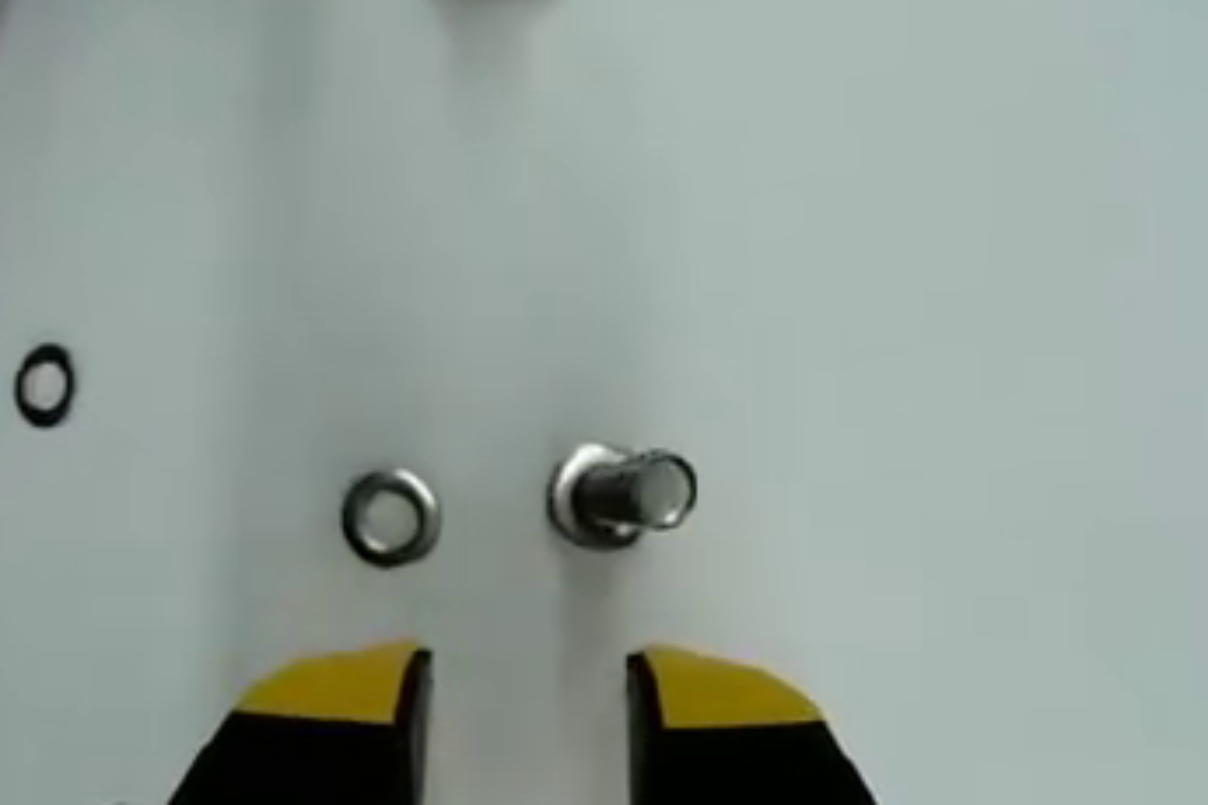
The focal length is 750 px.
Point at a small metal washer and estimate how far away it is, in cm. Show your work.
Location: (390, 481)
Endpoints: (356, 483), (425, 553)
Apparent size = √((425 - 356)² + (553 - 483)²) = 98 px
Physical size ≈ 1.9 cm
Depth = focal length × physical size / apparent size = 750 × 1.9 / 98 = 14.5 cm
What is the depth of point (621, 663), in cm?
13.3
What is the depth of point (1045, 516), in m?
0.138
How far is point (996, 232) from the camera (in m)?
0.156
